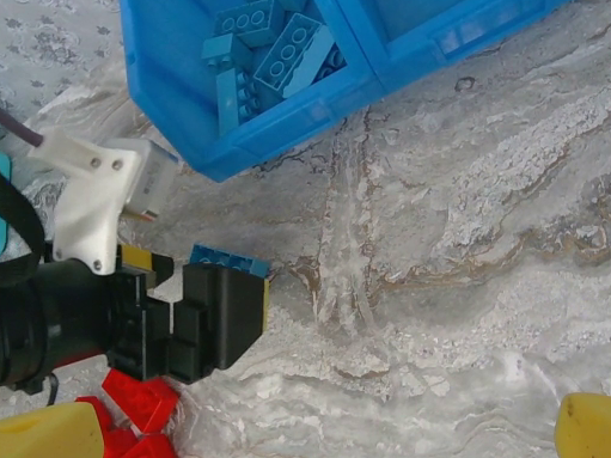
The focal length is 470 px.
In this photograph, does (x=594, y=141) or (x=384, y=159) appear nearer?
(x=594, y=141)

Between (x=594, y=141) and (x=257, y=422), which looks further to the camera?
(x=257, y=422)

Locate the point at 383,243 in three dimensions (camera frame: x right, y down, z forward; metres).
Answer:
(0.055, 0.010, 0.329)

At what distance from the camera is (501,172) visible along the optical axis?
30.1 cm

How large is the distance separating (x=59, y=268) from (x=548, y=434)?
280mm

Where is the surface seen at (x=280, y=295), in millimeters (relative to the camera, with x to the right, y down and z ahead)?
(-19, 51, 358)

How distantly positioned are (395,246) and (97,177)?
19.2cm

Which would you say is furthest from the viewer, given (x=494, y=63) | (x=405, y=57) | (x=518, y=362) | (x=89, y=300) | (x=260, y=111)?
(x=260, y=111)

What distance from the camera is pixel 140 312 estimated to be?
24.6cm

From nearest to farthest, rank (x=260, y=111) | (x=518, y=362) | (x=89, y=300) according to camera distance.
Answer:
(x=89, y=300) → (x=518, y=362) → (x=260, y=111)

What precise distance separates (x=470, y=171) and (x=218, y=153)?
18.2 cm

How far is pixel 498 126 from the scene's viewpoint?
311mm

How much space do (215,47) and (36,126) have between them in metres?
0.31

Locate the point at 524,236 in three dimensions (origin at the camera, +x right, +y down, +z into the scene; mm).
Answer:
(136, 4, 285)

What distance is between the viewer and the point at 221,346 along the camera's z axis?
0.26 m

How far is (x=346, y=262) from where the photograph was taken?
1.112 feet

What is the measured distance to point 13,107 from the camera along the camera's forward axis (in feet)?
1.98

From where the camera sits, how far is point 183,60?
390 mm

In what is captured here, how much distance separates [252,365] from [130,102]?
32.1cm

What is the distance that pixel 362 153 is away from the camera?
1.166 feet

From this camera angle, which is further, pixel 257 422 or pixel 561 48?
pixel 257 422

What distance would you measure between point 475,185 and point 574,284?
87 millimetres

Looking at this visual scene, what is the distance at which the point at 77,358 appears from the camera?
0.25 m
